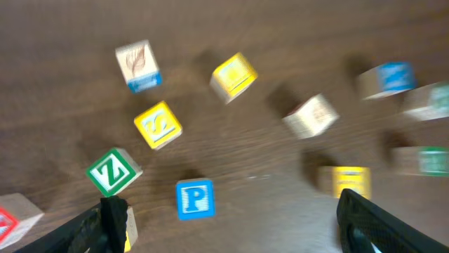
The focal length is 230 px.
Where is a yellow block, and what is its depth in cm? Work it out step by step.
Pixel: (156, 123)
Opposite edges: (148, 110), (169, 141)
Size in pixels = sqrt((169 - 148)^2 + (141 - 110)^2) = 37 px
Actual size: about 3.5 cm
Distance from the camera = focal length * actual size / size in pixels = 230 * 3.5 / 37 = 21.8 cm
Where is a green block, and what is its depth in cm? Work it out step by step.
Pixel: (114, 171)
Opposite edges: (102, 157), (126, 186)
Size in pixels = sqrt((126 - 102)^2 + (186 - 157)^2) = 38 px
Actual size: about 3.3 cm
Distance from the camera = focal length * actual size / size in pixels = 230 * 3.3 / 38 = 20.0 cm
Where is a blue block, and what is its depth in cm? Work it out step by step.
Pixel: (195, 199)
Opposite edges: (194, 180), (197, 219)
Size in pixels = sqrt((197 - 194)^2 + (219 - 180)^2) = 39 px
Actual size: about 3.4 cm
Distance from the camera = focal length * actual size / size in pixels = 230 * 3.4 / 39 = 20.1 cm
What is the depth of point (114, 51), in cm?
25.4
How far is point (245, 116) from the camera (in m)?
0.266
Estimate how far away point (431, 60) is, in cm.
32.8
